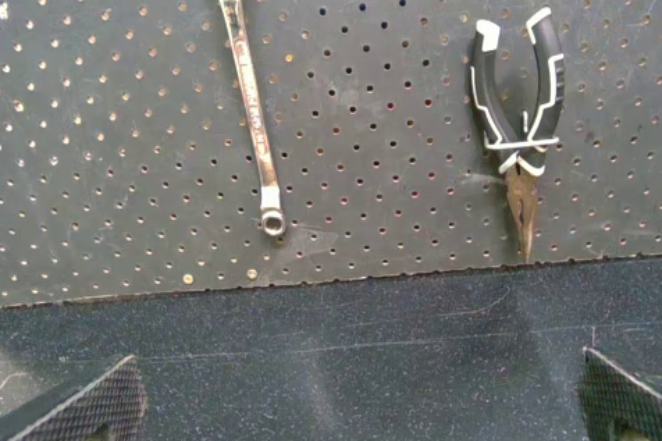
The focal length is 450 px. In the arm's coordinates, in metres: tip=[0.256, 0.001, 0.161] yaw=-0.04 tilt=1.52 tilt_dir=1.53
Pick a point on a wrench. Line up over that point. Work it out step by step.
Wrench: pixel (248, 86)
Where the gripper would land: below the image
Error right in the image: about -0.080 m
Error up in the image: about 0.225 m
Image right, in the arm's axes = (cos(yaw), sin(yaw)) = (cos(-0.04), sin(-0.04)) = (0.999, -0.040)
Image up, in the arm's axes = (-sin(yaw), cos(yaw)) = (0.040, 0.999)
Move = error right * image right + error up * image up = -0.080 * (0.999, -0.040) + 0.225 * (0.040, 0.999) = (-0.071, 0.228) m
Target = tip + move = (0.256, 0.001) + (-0.071, 0.228) = (0.185, 0.229) m
Length of the move = sqrt((-0.071)^2 + 0.228^2) = 0.239 m
Lined up to begin with (within 0.02 m)? 0.239 >= 0.02, so no
